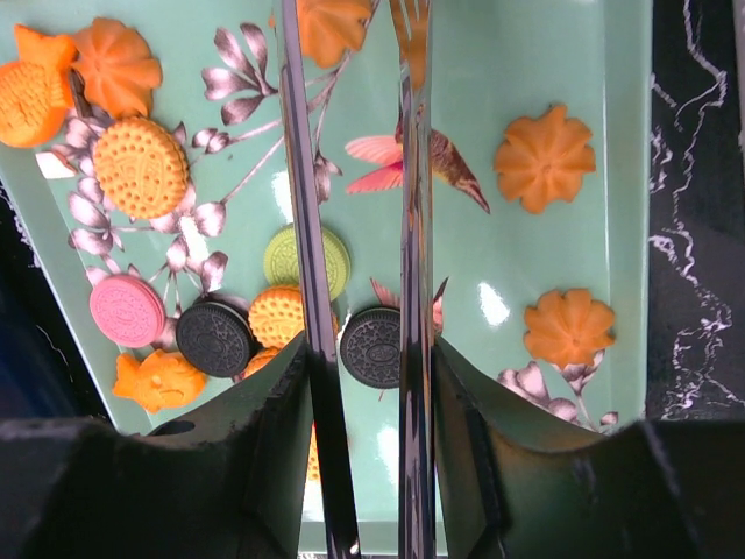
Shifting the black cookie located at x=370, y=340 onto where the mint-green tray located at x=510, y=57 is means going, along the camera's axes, 5.9 cm to the right, 12.3 cm up and 4.6 cm back.
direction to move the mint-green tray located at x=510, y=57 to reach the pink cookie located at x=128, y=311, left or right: left
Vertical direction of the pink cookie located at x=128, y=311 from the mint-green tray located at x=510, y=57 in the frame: down
